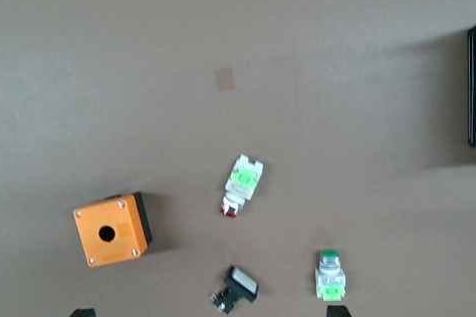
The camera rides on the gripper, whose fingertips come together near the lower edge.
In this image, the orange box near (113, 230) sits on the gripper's left.
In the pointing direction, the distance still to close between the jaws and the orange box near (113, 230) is 33.5 cm.
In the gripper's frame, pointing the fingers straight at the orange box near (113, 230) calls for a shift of 15.2 cm left and 4.7 cm down.
